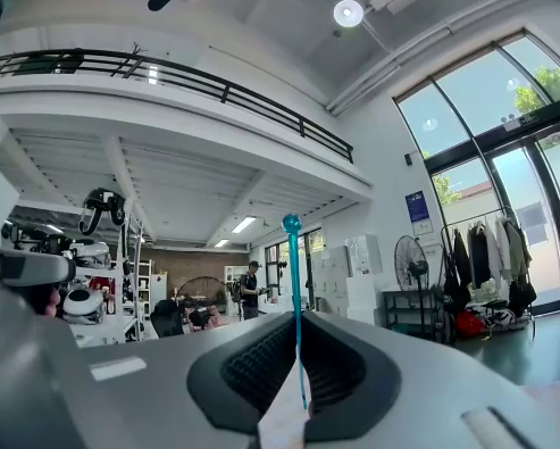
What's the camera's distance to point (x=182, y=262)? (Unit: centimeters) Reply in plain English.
542 centimetres or so.
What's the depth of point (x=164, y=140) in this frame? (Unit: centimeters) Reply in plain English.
I'd say 142 centimetres.
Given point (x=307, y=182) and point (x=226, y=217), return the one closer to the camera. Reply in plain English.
Point (x=307, y=182), I think.
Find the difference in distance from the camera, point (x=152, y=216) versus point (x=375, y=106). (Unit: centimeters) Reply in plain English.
Around 89 centimetres, I think.
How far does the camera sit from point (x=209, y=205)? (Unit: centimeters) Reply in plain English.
Close to 349 centimetres.
